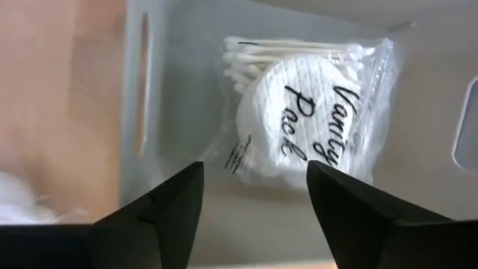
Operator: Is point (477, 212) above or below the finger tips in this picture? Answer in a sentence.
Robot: In the picture, point (477, 212) is below the finger tips.
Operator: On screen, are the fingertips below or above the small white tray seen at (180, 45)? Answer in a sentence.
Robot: In the camera image, the fingertips are below the small white tray seen at (180, 45).
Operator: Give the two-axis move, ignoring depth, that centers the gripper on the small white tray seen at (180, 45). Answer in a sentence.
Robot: For a straight-on approach to the small white tray seen at (180, 45), shift the end effector 47mm to the left and 54mm up.
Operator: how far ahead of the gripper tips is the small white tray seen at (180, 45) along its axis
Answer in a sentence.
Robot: The along-axis distance from the fingertips to the small white tray seen at (180, 45) works out to 70mm.
